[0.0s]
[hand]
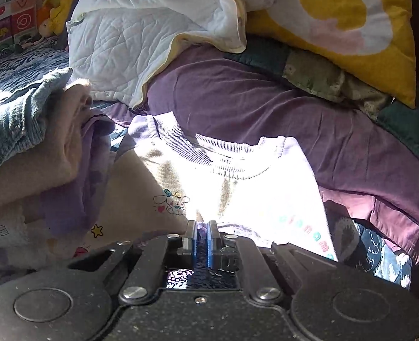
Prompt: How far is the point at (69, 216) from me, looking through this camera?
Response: about 15.8cm

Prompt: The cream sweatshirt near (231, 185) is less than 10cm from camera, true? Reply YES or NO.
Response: NO

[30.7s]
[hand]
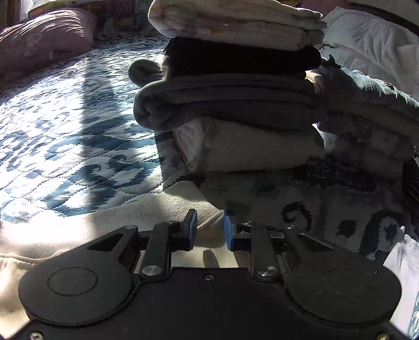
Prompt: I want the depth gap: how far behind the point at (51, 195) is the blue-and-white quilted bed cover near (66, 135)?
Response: about 7.3cm

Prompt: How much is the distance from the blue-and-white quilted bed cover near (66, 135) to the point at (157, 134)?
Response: about 15.5cm

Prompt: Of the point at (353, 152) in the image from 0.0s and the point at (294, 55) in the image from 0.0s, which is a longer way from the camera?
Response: the point at (294, 55) in the image from 0.0s

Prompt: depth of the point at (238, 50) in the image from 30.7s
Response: about 19.9cm

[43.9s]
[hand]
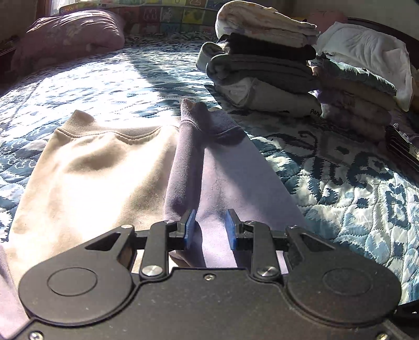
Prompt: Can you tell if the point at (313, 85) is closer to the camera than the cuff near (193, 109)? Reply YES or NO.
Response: NO

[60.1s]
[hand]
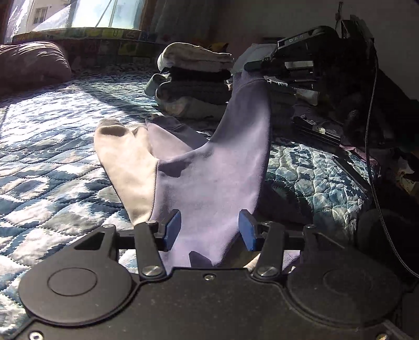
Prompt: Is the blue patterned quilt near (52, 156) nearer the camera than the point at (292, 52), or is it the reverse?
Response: the point at (292, 52)

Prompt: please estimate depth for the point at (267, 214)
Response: about 23.5cm

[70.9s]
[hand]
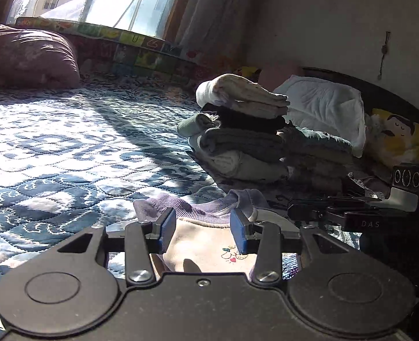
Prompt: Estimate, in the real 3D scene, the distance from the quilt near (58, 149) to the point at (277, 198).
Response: about 45.4cm

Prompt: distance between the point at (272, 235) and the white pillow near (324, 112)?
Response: about 103.8cm

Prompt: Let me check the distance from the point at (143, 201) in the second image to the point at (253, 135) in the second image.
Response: about 13.5cm

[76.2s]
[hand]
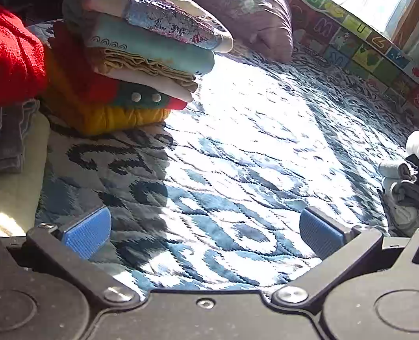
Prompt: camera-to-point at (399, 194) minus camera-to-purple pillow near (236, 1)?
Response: about -51.0cm

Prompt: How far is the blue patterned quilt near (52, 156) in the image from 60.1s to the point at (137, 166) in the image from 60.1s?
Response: about 15.7cm

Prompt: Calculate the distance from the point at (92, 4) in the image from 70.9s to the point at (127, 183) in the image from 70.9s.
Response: about 155.5cm

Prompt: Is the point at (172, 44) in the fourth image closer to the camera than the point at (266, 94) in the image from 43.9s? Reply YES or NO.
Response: NO

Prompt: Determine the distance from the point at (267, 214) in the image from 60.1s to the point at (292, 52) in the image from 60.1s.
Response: about 21.1cm

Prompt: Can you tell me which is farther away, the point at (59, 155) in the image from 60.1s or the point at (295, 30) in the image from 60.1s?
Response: the point at (295, 30) in the image from 60.1s

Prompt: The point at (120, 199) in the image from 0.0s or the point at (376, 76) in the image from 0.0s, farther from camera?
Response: the point at (376, 76) in the image from 0.0s

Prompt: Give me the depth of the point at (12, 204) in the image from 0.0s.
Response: about 13.5cm

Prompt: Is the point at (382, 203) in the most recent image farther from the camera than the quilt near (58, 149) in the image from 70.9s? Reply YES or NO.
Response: YES

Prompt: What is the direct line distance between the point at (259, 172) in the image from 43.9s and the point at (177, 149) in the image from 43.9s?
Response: about 8.7cm

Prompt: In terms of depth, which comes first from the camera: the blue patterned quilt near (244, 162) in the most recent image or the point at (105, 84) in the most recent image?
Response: the point at (105, 84) in the most recent image

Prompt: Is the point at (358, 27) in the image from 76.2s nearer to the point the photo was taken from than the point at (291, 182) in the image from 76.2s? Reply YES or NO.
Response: NO

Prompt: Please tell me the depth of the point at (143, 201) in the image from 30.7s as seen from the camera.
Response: about 17.9cm

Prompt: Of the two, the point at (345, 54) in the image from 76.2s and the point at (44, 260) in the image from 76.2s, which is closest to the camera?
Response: the point at (44, 260) in the image from 76.2s

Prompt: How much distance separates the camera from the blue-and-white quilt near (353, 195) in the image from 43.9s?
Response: about 21.0cm

